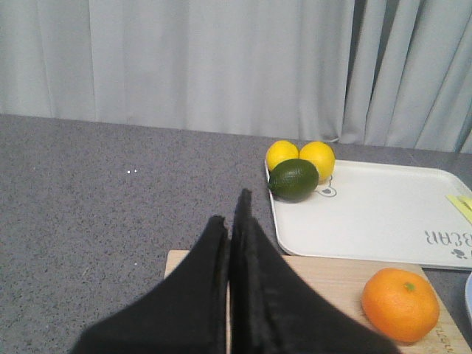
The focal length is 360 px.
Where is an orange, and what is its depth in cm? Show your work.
Position in the image: (400, 305)
Edge pixels: (377, 327), (425, 279)
Size in pixels = sqrt((425 - 377)^2 + (327 - 279)^2) = 68 px
Actual size: about 7.2 cm
Depth = focal length * actual size / size in pixels = 360 * 7.2 / 68 = 38.1 cm
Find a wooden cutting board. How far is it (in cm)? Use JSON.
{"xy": [338, 279], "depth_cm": 44.7}
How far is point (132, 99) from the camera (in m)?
0.735
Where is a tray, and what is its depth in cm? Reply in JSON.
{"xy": [376, 212], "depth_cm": 59.3}
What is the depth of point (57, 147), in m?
0.661
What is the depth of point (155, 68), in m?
0.705
